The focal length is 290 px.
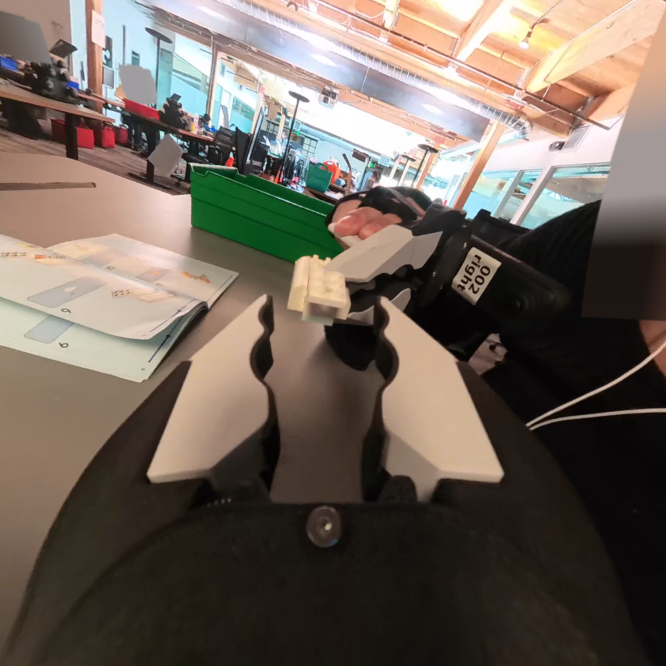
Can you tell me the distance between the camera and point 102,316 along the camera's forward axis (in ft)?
0.671

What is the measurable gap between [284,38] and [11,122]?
4224mm

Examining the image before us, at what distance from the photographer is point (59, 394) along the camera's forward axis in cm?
17.7

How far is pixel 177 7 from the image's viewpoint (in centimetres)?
461.0

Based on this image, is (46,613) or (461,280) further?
(461,280)

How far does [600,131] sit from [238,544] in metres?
6.857

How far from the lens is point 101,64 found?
4718 mm

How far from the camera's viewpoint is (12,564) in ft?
0.374

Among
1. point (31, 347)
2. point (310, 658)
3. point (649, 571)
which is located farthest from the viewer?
point (31, 347)

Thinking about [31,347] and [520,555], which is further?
[31,347]

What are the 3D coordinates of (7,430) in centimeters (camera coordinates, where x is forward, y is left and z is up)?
(15.1, 17.2, -5.1)

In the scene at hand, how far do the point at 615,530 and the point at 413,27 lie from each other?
6793 millimetres

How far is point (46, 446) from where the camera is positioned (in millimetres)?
152

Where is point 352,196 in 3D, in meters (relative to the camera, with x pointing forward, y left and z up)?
(0.233, -0.016, 0.110)

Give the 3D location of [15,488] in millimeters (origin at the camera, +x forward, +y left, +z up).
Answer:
(133, 147, -71)

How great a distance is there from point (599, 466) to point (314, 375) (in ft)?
0.689

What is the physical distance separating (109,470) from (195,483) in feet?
0.063

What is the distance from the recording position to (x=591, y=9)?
10.785 ft

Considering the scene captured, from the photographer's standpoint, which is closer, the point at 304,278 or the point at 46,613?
the point at 46,613

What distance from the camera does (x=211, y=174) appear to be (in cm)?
47.2

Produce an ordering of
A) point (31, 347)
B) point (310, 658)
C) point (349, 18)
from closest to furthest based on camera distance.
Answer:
1. point (310, 658)
2. point (31, 347)
3. point (349, 18)

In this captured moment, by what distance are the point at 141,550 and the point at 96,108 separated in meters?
6.196

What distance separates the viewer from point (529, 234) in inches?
13.11
